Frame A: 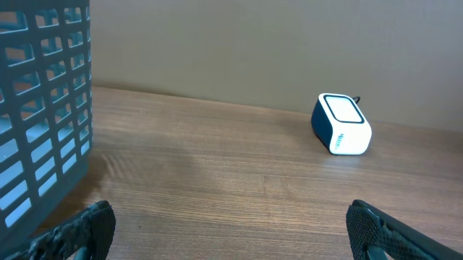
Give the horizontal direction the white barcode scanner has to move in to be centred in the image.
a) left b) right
a)

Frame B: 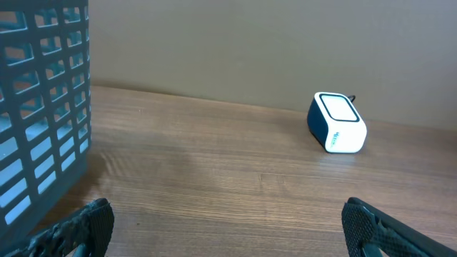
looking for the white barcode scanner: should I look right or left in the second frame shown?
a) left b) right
b)

